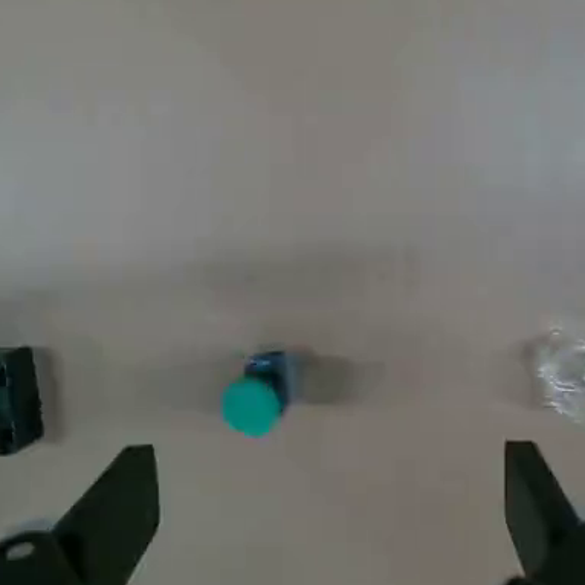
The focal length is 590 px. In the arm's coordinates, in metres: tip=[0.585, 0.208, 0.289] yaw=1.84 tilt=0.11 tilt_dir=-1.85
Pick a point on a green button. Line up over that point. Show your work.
Green button: at (249, 405)
Going straight down, the gripper lands at: (393, 290)
Offset right in the picture ~ -0.088 m
Offset up in the picture ~ -0.065 m
Picture right, in the arm's axes = (cos(yaw), sin(yaw)) = (cos(1.84), sin(1.84)) = (-0.266, 0.964)
Picture up, in the arm's axes = (-sin(yaw), cos(yaw)) = (-0.964, -0.266)
Move = offset right * picture right + offset up * picture up = -0.088 * (-0.266, 0.964) + (-0.065) * (-0.964, -0.266) = (0.086, -0.068) m
Goal = tip + move = (0.585, 0.208) + (0.086, -0.068) = (0.671, 0.140) m
Length of the move = sqrt(0.086**2 + (-0.068)**2) = 0.110 m
Lined up before the move (within 0.02 m)? 0.110 >= 0.02, so no
